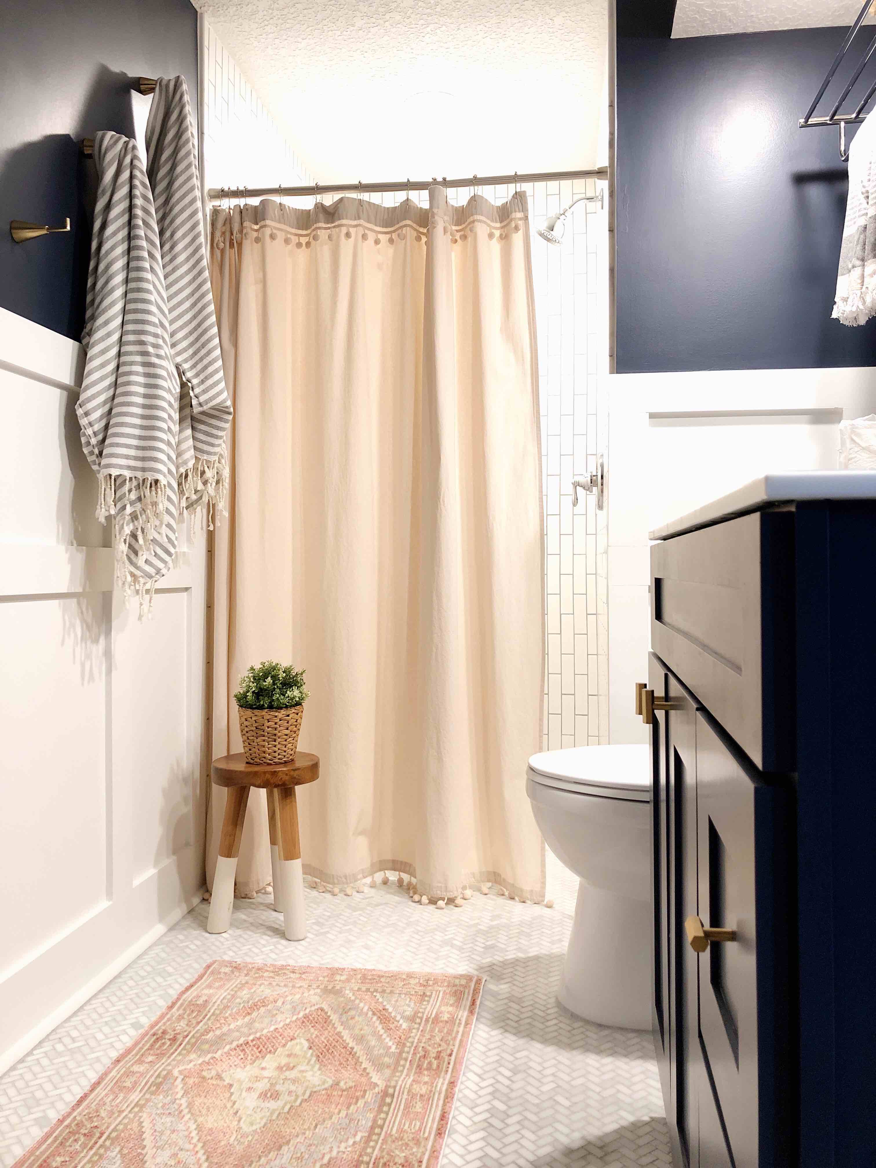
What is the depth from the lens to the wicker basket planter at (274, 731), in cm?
199.9
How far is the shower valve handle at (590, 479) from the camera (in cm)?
240.6
